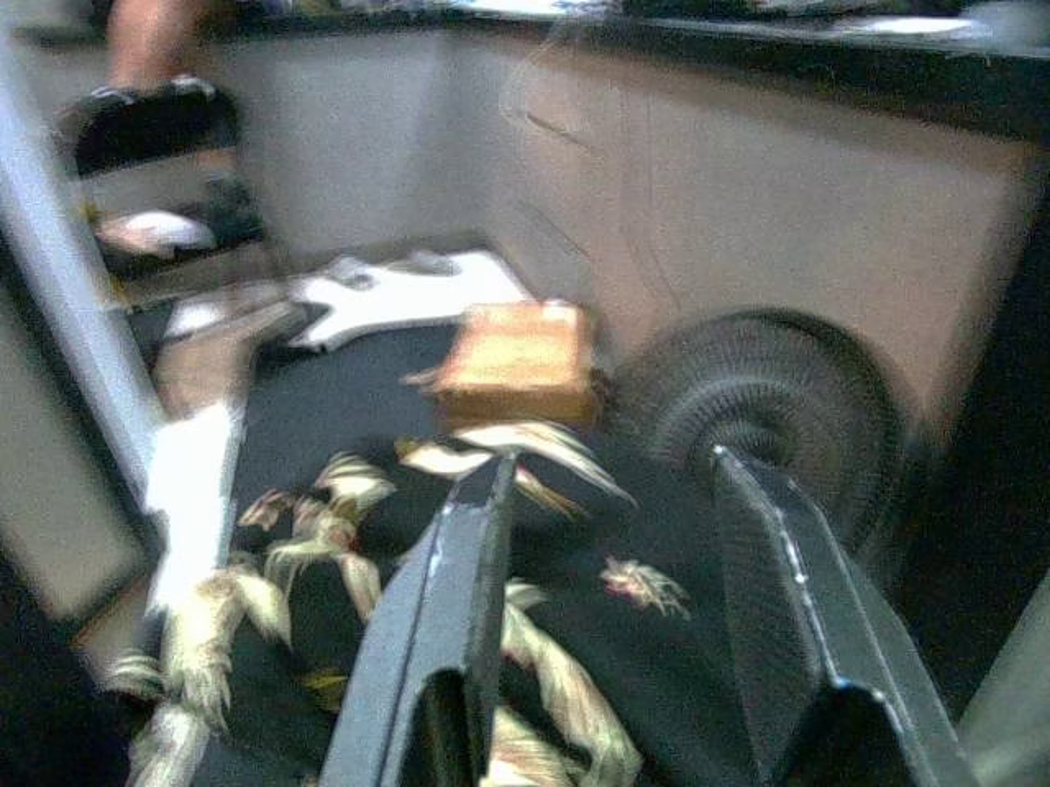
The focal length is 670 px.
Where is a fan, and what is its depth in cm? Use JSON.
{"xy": [778, 386], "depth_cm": 70.3}
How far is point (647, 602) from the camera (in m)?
0.366
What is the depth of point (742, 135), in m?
0.926
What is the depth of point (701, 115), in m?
1.009
